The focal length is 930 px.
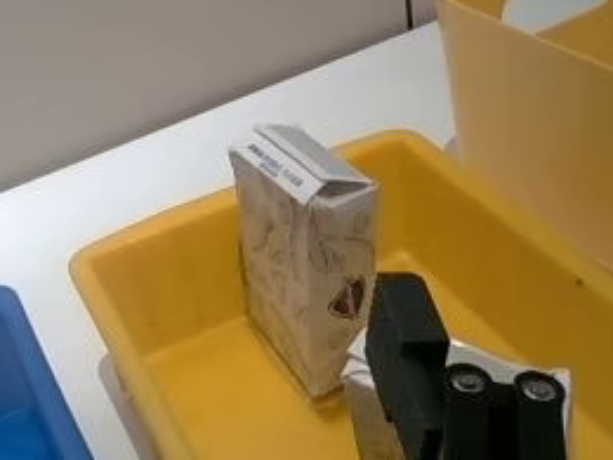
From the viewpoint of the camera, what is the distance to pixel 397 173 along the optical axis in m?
0.45

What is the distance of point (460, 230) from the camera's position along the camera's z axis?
1.376ft

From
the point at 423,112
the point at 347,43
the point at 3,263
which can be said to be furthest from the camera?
the point at 347,43

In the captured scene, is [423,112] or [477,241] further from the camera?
[423,112]

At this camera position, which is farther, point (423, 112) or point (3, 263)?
point (423, 112)

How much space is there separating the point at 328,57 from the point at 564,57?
33.2 centimetres

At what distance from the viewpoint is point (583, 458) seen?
36.4cm

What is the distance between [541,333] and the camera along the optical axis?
39.0 cm

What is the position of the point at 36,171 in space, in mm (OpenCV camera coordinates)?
(-180, -39, 600)

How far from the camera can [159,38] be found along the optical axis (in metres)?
0.61

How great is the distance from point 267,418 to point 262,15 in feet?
1.12

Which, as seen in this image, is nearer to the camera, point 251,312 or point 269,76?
point 251,312

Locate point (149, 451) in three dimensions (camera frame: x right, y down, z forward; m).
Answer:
(-0.069, 0.097, 0.405)

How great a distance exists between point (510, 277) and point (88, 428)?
19.3 centimetres

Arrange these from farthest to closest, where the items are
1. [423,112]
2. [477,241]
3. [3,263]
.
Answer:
[423,112] → [3,263] → [477,241]

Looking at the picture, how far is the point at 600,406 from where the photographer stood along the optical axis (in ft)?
1.23

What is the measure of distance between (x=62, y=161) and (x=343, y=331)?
11.81 inches

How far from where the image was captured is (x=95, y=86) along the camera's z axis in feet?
1.96

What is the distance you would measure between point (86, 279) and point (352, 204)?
0.423 ft

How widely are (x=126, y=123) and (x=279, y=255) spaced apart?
0.28 meters

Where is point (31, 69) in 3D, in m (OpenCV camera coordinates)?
(-0.172, -0.101, 0.563)

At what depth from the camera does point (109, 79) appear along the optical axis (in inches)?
23.76

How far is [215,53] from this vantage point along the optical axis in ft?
2.12
